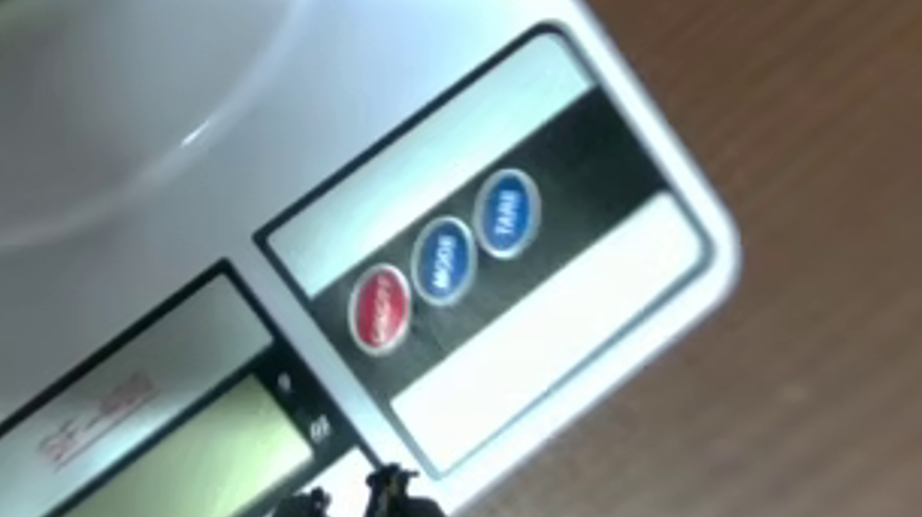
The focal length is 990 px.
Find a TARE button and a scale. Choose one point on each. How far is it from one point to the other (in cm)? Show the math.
TARE button: at (512, 204), depth ≈ 17.9 cm
Scale: at (255, 264), depth ≈ 17.3 cm
Offset in the image plane ≈ 4.7 cm
Depth offset = 17.9 - 17.3 = 0.6 cm
Straight-line distance = sqrt(offset in the image plane^2 + depth offset^2) = sqrt(4.7^2 + 0.6^2) = 4.7 cm
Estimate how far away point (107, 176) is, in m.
0.159
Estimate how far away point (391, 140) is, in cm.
17.6
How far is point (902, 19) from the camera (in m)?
0.207
